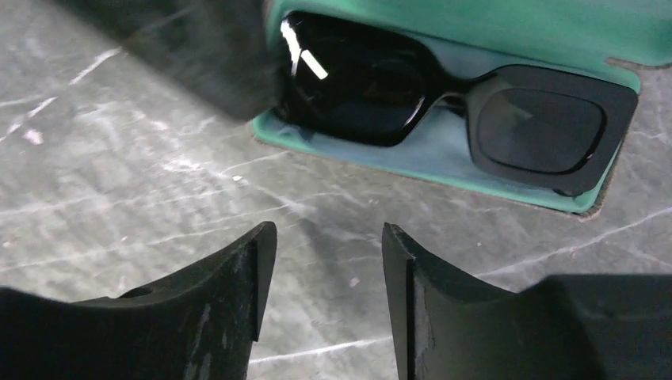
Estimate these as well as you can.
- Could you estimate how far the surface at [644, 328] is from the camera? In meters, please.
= 0.03
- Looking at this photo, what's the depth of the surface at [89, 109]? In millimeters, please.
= 169
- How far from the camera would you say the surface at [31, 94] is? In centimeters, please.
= 17
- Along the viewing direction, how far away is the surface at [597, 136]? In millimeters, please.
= 137
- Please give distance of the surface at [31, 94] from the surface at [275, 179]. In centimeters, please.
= 13
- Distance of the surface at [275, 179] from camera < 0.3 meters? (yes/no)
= yes
